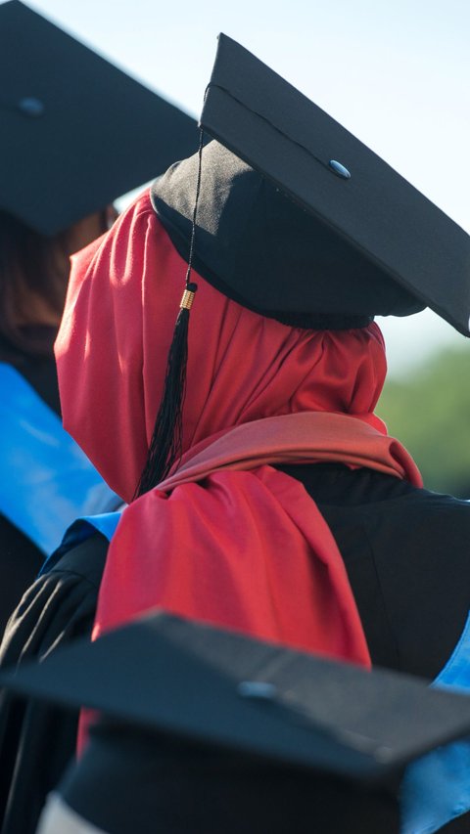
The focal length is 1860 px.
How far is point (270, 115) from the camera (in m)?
1.32
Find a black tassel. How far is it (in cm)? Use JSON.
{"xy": [172, 378], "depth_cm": 130.9}
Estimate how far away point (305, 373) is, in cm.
130.2
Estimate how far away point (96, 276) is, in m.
1.39
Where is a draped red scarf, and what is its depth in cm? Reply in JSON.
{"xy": [229, 445], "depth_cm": 126.1}
